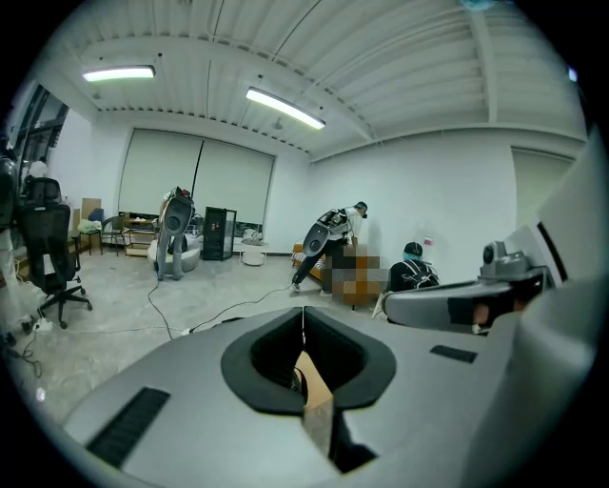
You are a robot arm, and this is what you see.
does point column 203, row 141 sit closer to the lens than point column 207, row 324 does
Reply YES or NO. NO
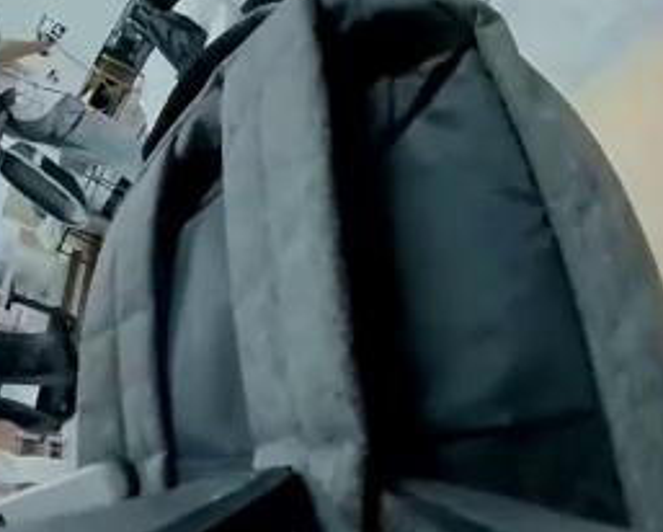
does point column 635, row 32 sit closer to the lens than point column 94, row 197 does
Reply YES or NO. YES
